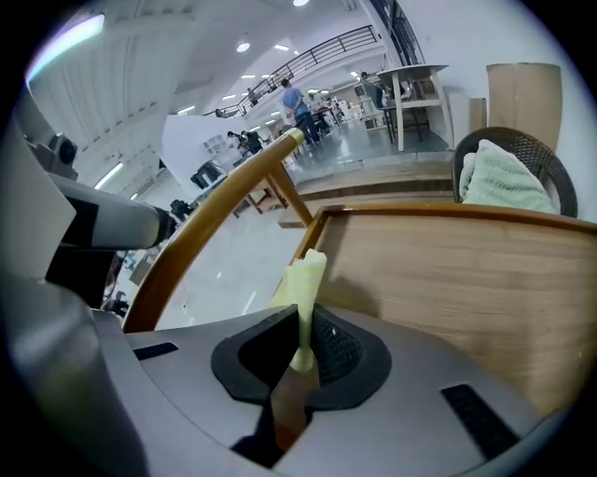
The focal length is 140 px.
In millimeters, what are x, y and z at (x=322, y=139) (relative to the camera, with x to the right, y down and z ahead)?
(408, -2314, 2928)

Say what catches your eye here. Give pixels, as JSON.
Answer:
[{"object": "cloth", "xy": [303, 285]}]

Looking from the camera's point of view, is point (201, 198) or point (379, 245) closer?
point (379, 245)

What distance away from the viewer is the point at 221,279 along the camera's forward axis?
1.476m

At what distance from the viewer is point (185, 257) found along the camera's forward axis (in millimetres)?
91

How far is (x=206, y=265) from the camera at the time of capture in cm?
188.8

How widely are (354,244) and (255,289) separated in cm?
118.1

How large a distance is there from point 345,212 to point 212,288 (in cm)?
182.0

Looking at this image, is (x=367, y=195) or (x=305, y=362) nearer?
(x=305, y=362)

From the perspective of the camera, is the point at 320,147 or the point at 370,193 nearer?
the point at 370,193

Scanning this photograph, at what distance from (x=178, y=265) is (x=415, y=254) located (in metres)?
0.220

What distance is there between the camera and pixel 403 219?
0.522 ft

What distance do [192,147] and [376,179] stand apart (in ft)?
16.031

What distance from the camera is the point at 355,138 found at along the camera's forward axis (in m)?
1.976

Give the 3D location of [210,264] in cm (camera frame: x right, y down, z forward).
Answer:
(-140.0, 39.9, 184.9)

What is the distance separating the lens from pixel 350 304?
0.132 m

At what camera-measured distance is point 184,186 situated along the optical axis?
301.7 cm

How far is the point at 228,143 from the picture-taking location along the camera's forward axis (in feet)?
12.902
